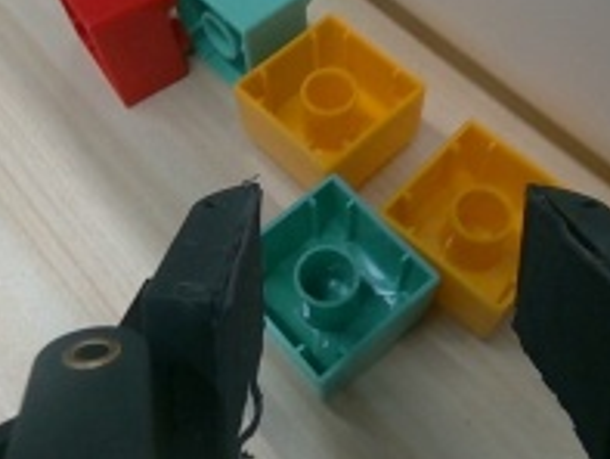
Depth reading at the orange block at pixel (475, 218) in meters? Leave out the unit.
0.15
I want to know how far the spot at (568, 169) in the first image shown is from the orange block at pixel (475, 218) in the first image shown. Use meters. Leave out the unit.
0.04
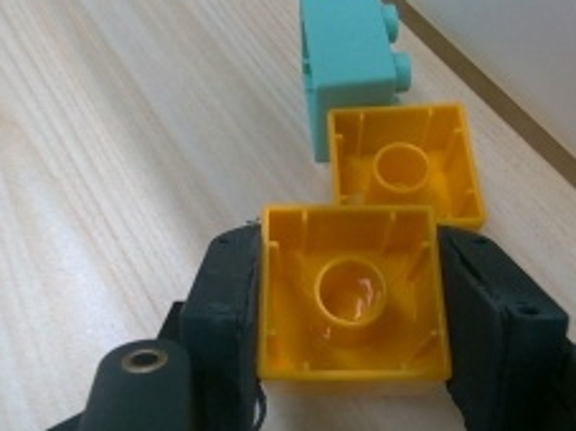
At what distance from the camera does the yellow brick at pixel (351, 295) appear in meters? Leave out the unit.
0.10
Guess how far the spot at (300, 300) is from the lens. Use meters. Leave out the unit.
0.10
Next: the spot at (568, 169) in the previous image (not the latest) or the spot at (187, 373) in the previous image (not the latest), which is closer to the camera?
spot at (187, 373) in the previous image (not the latest)
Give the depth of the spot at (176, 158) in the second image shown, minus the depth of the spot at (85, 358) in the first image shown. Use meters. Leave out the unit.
0.08
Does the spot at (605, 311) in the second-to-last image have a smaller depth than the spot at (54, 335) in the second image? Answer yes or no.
Yes
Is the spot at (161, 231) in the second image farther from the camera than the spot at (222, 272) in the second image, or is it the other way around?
spot at (161, 231) in the second image
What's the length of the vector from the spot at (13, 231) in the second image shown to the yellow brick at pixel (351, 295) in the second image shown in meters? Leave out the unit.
0.10
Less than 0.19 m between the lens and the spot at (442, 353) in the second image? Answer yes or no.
Yes
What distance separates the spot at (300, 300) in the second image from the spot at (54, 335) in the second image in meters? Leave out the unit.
0.07
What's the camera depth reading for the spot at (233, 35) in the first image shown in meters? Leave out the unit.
0.16
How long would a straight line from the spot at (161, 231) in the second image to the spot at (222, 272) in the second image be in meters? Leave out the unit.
0.06
